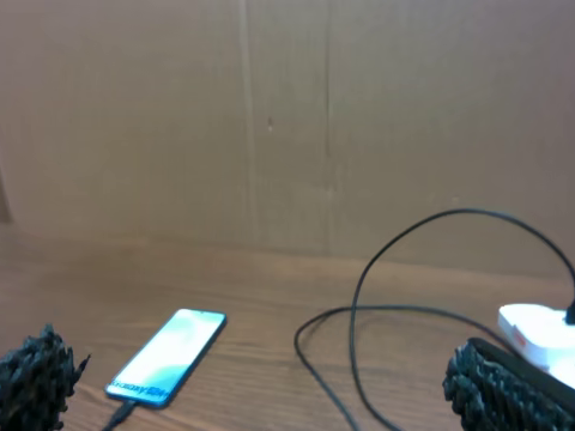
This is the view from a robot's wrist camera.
1. Who's closer to the camera, the surface at <103, 297> or the surface at <274, 393>?
The surface at <274, 393> sits closer.
2. What's the distance from my viewpoint to the surface at <405, 126>?
Roughly 58.4 cm from the viewpoint.
3. the camera and the surface at <78, 400> more than 21 cm apart?
Yes
4. Which one is more distant from the lens: the surface at <330, 92> or the surface at <84, 93>?
The surface at <84, 93> lies farther out.
